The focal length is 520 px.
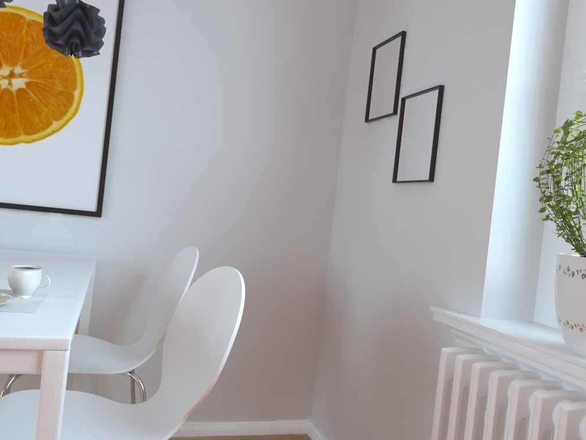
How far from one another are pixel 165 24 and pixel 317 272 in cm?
131

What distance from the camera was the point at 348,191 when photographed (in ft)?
7.74

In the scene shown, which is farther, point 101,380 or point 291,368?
point 291,368

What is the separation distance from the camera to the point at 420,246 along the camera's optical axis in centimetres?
177

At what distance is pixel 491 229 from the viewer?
4.78 ft

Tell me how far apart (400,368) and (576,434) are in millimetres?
816

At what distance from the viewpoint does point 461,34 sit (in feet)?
5.47

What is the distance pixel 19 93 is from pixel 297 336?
62.8 inches

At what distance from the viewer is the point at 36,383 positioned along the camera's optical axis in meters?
2.11

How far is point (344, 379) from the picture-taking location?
221cm

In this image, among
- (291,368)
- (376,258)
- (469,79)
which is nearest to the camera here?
(469,79)

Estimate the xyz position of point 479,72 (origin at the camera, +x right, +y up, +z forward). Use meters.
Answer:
(0.56, 0.44, 1.56)

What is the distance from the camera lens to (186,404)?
4.27ft

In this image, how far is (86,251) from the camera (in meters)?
2.14

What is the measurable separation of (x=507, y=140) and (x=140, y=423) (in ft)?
4.13

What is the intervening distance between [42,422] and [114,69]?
158cm

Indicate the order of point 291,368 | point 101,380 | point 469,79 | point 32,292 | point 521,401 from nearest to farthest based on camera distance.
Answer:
point 521,401
point 32,292
point 469,79
point 101,380
point 291,368

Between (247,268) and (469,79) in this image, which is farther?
(247,268)

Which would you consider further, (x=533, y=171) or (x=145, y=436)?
(x=533, y=171)

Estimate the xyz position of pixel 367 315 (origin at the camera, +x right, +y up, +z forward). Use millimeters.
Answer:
(296, -380, 2074)

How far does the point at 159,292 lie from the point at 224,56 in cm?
107

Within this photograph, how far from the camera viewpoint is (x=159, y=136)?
2213mm

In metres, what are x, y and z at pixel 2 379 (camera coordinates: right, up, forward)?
(-1.17, -0.64, 2.06)
